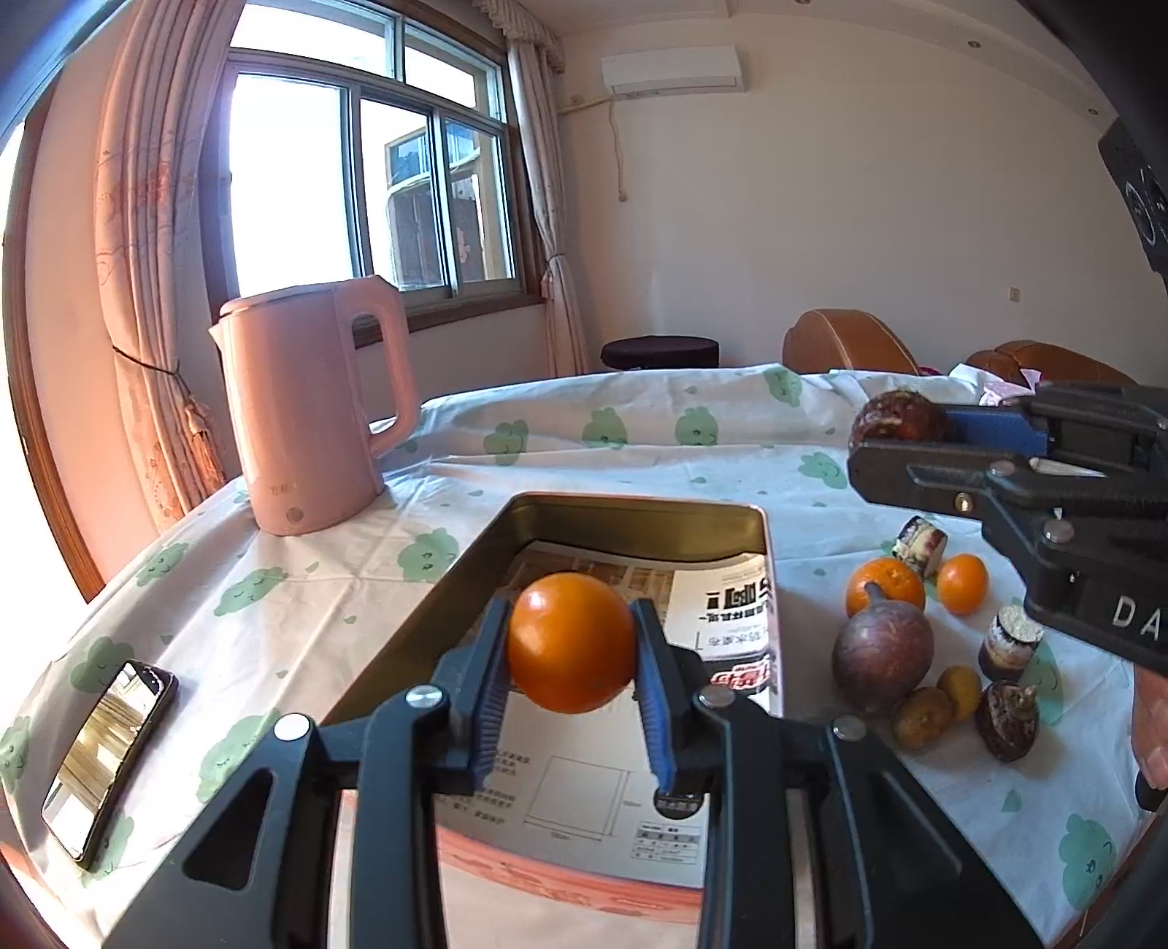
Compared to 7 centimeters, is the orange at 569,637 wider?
no
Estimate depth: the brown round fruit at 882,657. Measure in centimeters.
13.3
